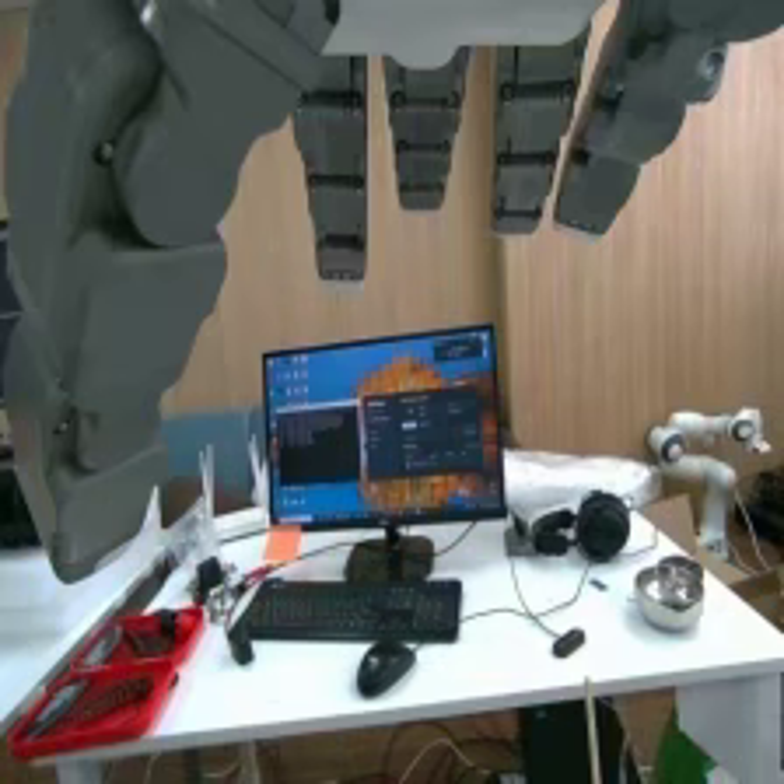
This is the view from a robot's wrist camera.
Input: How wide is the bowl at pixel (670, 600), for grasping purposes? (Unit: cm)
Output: Approximately 10.6 centimetres.
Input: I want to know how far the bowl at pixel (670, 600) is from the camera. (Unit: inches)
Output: About 31.7 inches from the camera.
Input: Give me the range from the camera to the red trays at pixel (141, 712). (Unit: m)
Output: Its depth is about 0.748 metres.
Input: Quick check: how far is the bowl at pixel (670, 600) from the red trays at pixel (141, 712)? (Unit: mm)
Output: About 873 millimetres apart.
